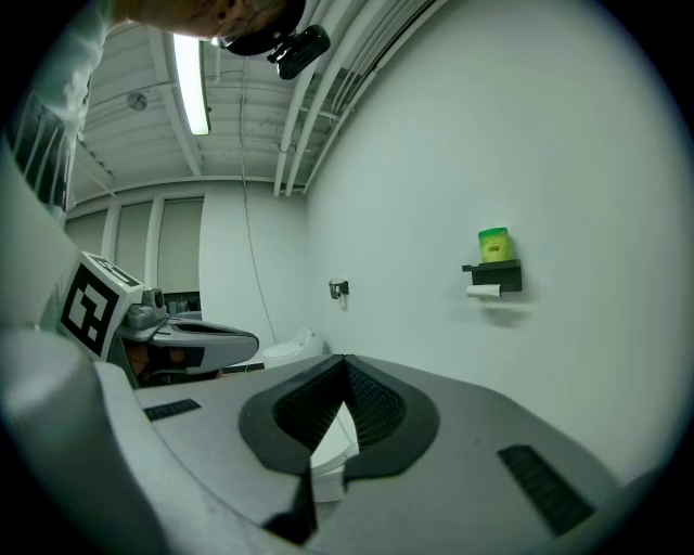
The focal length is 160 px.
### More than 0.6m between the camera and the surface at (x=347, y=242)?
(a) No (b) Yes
(b)

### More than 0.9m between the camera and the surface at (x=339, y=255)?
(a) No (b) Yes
(b)

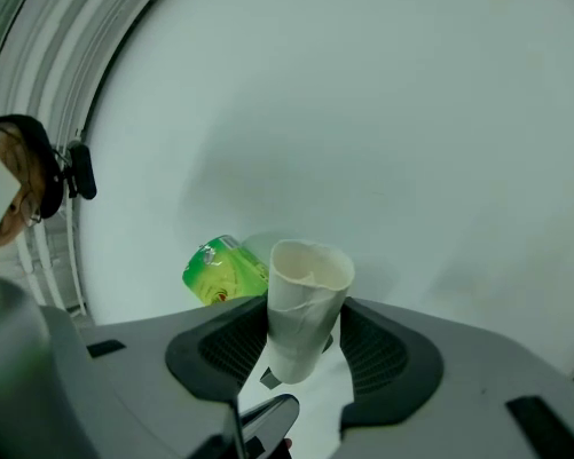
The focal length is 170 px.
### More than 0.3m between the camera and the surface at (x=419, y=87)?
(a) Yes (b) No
(b)

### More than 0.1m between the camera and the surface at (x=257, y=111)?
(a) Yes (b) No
(a)

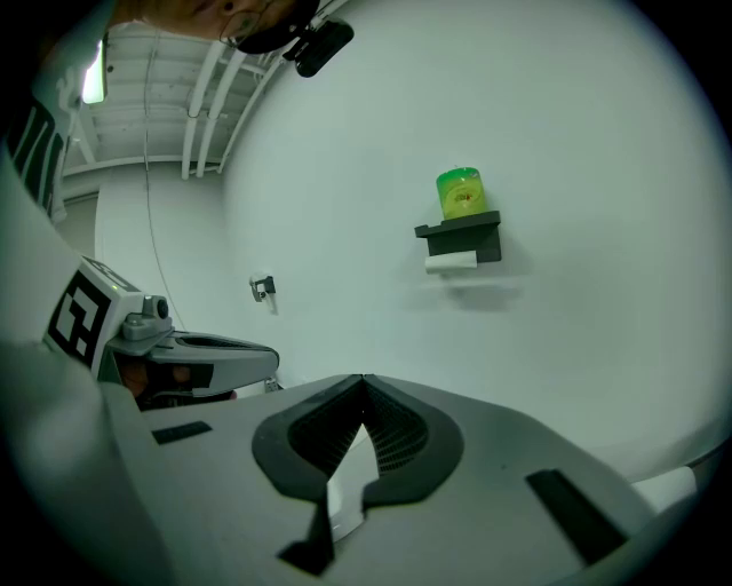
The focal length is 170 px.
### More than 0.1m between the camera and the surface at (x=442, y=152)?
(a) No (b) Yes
(b)

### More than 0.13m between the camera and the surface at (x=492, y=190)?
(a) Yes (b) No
(a)

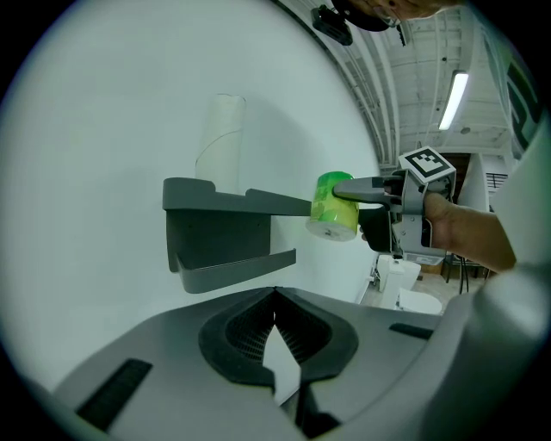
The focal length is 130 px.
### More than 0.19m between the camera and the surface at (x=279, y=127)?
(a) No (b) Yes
(b)

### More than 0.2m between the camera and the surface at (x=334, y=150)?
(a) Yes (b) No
(a)

